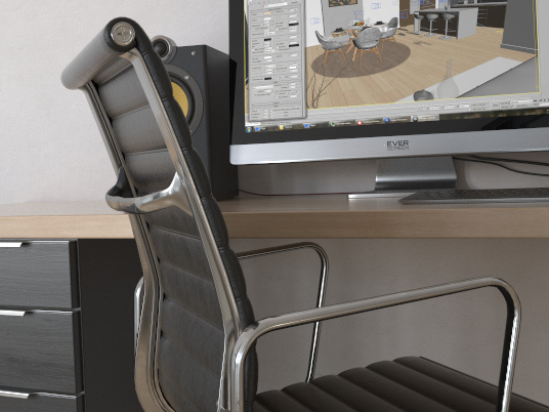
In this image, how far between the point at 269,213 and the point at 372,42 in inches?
21.1

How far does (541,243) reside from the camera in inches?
72.6

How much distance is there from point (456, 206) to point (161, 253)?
17.4 inches

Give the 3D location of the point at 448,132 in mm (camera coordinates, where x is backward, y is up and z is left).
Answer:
(-1741, 139, -326)

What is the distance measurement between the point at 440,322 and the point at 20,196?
3.83 feet

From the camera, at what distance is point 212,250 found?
3.26ft

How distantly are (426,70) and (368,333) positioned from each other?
1.97ft

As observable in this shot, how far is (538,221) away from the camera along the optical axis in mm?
1261

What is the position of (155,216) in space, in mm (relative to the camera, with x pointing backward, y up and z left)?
(-1312, -16, 173)

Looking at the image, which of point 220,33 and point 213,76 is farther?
point 220,33

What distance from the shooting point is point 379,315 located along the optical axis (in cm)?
200

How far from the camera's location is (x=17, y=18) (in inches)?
93.9

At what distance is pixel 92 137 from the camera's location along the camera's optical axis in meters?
2.30

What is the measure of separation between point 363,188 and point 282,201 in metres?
0.28

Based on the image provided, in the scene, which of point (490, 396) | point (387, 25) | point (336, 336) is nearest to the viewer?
point (490, 396)

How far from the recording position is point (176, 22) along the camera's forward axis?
7.12 feet

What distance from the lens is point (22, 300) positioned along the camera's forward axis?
167cm

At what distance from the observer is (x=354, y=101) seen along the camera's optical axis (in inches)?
71.2

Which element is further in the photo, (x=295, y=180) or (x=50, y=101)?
(x=50, y=101)

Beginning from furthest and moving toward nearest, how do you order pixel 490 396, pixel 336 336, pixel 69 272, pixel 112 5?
1. pixel 112 5
2. pixel 336 336
3. pixel 69 272
4. pixel 490 396

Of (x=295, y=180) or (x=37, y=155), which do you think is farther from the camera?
(x=37, y=155)

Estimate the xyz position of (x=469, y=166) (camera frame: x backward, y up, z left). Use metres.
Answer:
(-1.89, 0.08, -0.40)

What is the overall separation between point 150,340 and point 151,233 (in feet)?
0.56
